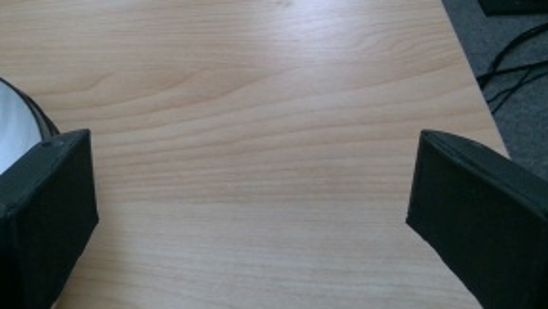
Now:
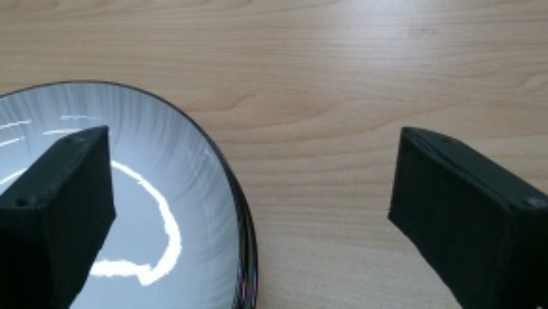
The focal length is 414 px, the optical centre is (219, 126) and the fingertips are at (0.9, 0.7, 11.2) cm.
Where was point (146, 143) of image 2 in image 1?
out of view
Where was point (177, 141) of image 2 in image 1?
[8, 118]
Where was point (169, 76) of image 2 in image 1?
[33, 63]
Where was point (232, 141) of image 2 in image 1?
[88, 118]
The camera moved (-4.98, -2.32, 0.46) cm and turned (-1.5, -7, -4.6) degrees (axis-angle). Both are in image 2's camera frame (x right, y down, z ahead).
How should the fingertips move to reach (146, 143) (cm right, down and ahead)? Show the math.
In image 1: out of view, so can't triangulate
Depth by eye ~ 19.3 cm
Right of the camera = (x - centre x) * depth / focal length = (146 - 219) * 19.3 / 414 = -3.4 cm
Down from the camera = (y - centre y) * depth / focal length = (143 - 126) * 19.3 / 414 = 0.8 cm
Offset = (right, down, depth) - fingertips = (-3.4, 0.8, 19.3) - (0.9, 0.7, 11.2) = (-4.3, 0.1, 8.1) cm
If I closed now, would that point be between the fingertips? no
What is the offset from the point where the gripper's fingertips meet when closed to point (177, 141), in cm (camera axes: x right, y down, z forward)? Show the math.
In image 1: (8, 118)
Lens distortion: small
Without the rotation = (8, 118) rotated by (1.5, 7, 4.6) degrees = (70, 94)
Parallax in x = 70 - 177 = -107 px
Pixels from centre = 70 - 219 = -149 px
Depth = (focal length * move right - pixels from centre * move ahead) / parallax = (414 * (-4.98) - (-149) * 0.46) / (-107) = (-2061.72 - (-68.54)) / (-107) = -1993.18 / (-107) = 18.6 cm
Right of the camera = (x - centre x) * depth / focal length = (177 - 219) * 18.6 / 414 = -1.9 cm
Down from the camera = (y - centre y) * depth / focal length = (141 - 126) * 18.6 / 414 = 0.7 cm
Offset = (right, down, depth) - fingertips = (-1.9, 0.7, 18.6) - (0.9, 0.7, 11.2) = (-2.8, 0.0, 7.4) cm
If I closed now, would that point be between the fingertips? no
